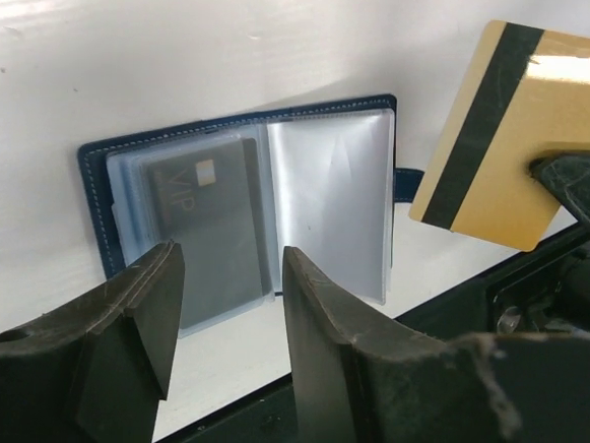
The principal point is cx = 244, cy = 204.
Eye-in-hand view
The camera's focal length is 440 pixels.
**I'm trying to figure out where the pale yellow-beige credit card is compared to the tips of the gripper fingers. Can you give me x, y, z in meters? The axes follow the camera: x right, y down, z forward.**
(0.115, -0.061, 0.008)

